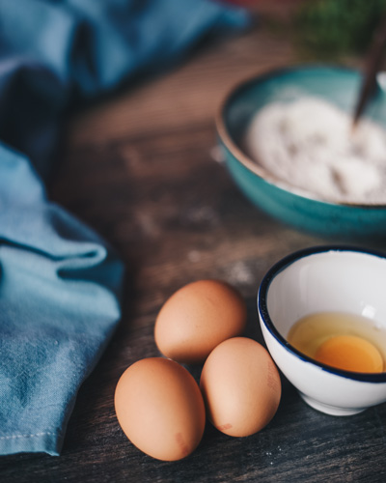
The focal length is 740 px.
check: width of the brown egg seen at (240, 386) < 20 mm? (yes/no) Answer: no
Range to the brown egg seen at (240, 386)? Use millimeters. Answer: approx. 390 mm
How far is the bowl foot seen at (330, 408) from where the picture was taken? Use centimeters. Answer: approx. 41.2 cm
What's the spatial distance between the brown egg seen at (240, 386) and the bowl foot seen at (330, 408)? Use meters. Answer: approx. 0.058 m
